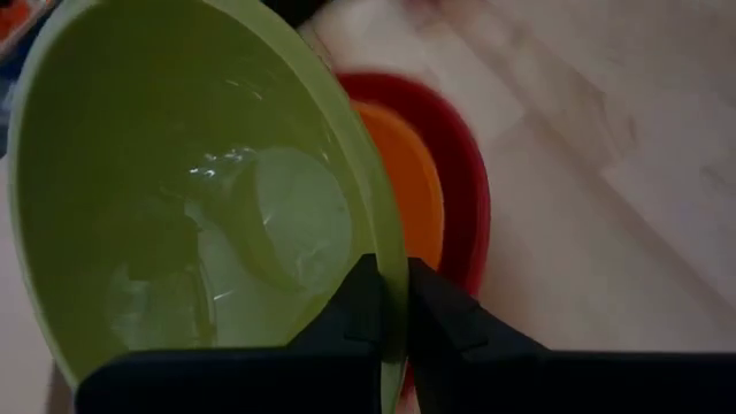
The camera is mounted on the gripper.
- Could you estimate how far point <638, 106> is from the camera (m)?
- 0.283 m or so.
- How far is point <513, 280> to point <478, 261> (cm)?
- Looks like 9.3 cm.
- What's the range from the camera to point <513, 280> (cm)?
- Roughly 27.7 cm.
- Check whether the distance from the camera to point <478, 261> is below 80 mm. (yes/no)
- no
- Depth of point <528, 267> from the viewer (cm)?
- I'd estimate 27.6 cm.
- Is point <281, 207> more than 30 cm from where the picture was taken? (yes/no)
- no
